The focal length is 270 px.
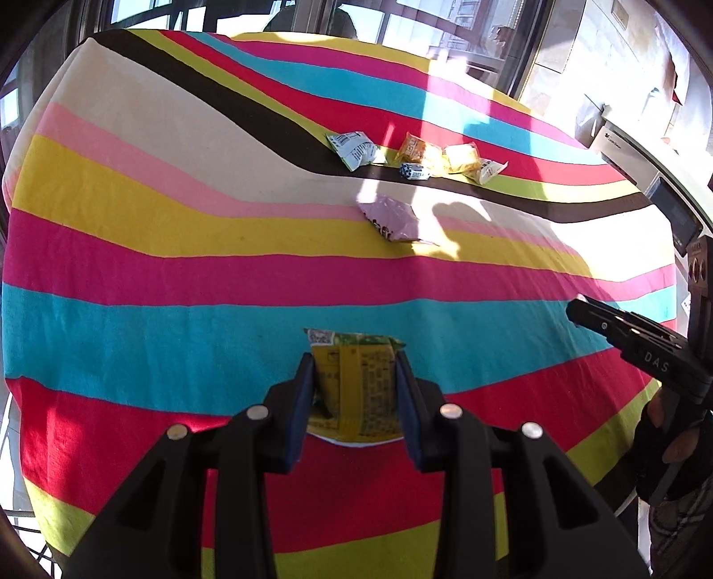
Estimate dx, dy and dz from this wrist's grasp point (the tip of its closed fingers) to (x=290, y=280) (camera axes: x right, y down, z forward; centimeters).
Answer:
(-4.1, -4.2, 4.0)

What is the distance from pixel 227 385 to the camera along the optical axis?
0.392ft

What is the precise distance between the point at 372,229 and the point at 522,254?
0.173 meters

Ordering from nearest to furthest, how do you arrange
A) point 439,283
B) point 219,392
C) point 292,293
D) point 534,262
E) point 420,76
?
point 219,392 < point 292,293 < point 439,283 < point 534,262 < point 420,76

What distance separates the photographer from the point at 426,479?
0.108 metres

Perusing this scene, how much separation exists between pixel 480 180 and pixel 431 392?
35.7 cm

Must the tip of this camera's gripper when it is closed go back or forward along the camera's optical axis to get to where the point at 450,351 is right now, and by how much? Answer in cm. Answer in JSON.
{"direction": "forward", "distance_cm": 3.0}

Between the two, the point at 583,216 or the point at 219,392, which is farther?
the point at 583,216

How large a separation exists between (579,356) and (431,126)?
376 millimetres

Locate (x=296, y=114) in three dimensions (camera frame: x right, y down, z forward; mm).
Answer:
(-70, -208, 266)

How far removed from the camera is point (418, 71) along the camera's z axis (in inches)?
13.25

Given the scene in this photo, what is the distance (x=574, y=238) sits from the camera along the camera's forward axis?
353 millimetres

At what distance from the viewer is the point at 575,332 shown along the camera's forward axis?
0.199 meters

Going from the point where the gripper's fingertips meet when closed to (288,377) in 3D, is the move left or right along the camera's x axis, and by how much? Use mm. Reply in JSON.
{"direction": "left", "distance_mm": 33}

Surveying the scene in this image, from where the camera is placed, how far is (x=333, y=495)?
0.097m

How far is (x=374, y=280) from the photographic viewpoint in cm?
18.5

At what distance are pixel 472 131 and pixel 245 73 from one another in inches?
14.43

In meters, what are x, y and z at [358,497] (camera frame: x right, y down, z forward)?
(0.001, 0.092, 0.098)

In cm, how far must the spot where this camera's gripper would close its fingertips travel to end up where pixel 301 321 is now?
4.3

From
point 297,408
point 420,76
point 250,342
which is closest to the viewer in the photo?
point 297,408

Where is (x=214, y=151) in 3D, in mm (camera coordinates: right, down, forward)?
(-117, -117, 183)

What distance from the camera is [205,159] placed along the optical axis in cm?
17.8

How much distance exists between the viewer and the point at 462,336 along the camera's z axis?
16.9 centimetres

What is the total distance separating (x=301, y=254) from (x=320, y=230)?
0.032 meters

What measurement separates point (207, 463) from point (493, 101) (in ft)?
2.006

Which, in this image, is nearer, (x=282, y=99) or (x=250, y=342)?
(x=250, y=342)

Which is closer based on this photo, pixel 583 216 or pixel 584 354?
pixel 584 354
